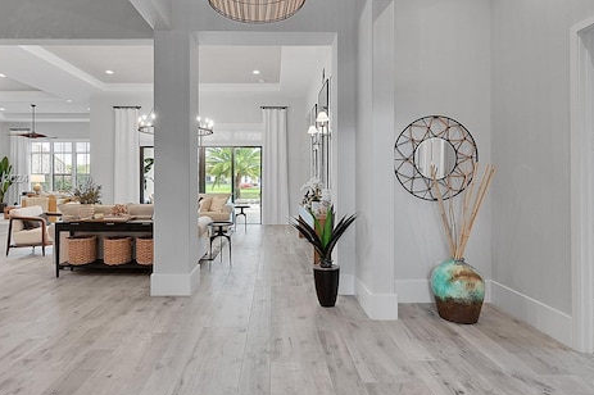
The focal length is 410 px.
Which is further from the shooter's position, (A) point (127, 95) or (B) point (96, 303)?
(A) point (127, 95)

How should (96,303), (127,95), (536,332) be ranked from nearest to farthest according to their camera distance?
(536,332), (96,303), (127,95)

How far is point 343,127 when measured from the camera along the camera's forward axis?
13.5 feet

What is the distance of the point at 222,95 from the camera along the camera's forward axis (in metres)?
9.91

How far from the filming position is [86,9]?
4171 mm

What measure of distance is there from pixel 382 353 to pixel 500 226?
1.78 m

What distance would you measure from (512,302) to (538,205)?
0.90 meters

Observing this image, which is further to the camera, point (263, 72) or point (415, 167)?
point (263, 72)

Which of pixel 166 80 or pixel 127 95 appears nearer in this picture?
pixel 166 80

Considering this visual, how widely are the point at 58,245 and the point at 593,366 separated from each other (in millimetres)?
5359

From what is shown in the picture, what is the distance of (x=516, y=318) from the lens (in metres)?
3.60

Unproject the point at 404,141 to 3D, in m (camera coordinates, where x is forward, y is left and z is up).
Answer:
(3.91, -1.01, 0.53)

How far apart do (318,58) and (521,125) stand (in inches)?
157

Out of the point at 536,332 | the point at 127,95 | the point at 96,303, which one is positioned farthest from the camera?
the point at 127,95

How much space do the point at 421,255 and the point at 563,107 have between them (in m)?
1.68

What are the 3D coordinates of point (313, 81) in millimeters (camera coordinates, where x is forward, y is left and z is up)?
(8186, -322, 2334)

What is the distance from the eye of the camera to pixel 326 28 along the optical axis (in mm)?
4100

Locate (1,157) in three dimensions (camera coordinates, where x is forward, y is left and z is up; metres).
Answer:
(13.18, 9.88, 1.35)

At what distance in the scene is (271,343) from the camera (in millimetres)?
2982

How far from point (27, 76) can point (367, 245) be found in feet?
25.4

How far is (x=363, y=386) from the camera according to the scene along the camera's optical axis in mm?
2372

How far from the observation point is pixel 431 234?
3.95 metres

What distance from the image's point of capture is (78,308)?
371 centimetres
